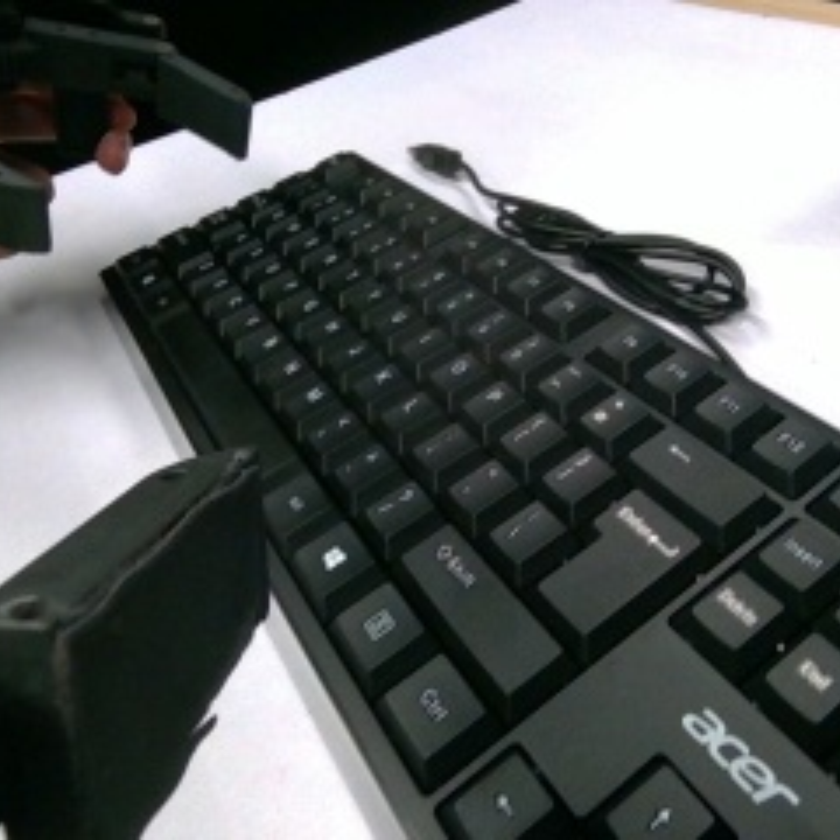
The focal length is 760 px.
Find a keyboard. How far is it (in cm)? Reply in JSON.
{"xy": [607, 568], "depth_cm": 16.3}
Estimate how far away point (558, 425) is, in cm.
20.3
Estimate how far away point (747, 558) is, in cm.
16.1
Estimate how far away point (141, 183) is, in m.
0.435
